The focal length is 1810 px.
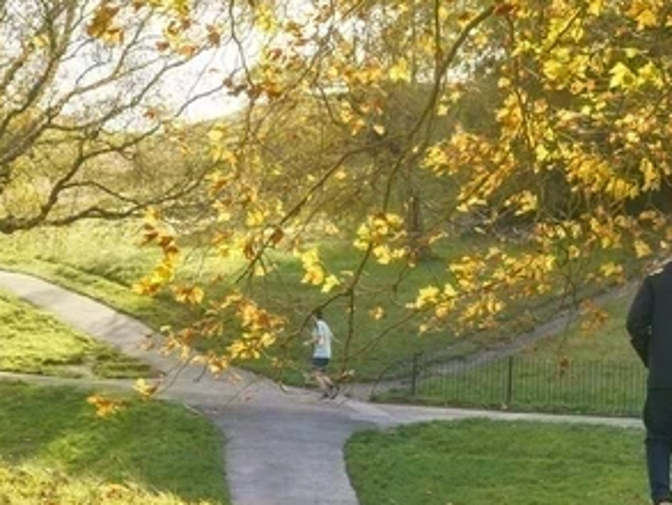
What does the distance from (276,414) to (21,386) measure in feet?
15.6

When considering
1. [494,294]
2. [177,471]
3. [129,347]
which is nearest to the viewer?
[494,294]

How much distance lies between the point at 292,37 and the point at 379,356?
2578 centimetres

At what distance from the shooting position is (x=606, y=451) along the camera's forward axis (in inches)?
946

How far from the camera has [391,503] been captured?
2096 cm

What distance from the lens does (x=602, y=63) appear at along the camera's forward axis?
11032mm

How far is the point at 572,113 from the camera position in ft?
36.9

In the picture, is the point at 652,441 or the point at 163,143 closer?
the point at 652,441

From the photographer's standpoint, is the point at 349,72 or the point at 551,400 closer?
the point at 349,72

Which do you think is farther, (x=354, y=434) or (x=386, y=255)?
(x=354, y=434)

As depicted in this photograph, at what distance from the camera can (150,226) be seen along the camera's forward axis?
362 inches

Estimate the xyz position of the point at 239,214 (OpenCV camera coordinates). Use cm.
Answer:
(-67, -26, 1252)

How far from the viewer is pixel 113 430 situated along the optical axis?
27822 mm

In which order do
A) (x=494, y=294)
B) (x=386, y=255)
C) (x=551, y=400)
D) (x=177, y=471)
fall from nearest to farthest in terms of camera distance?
(x=386, y=255)
(x=494, y=294)
(x=177, y=471)
(x=551, y=400)

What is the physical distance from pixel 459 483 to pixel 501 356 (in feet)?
43.2

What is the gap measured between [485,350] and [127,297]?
38.3 ft

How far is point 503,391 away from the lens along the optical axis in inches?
1229

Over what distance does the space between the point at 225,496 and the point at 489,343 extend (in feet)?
52.2

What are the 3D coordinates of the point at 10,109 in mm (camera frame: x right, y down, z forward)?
(-5689, -2506, 31609)

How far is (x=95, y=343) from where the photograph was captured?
3806cm

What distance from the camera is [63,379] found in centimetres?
3257

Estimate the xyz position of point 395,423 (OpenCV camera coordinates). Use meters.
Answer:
(0.90, 2.57, 27.32)

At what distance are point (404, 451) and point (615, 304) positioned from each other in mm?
14404
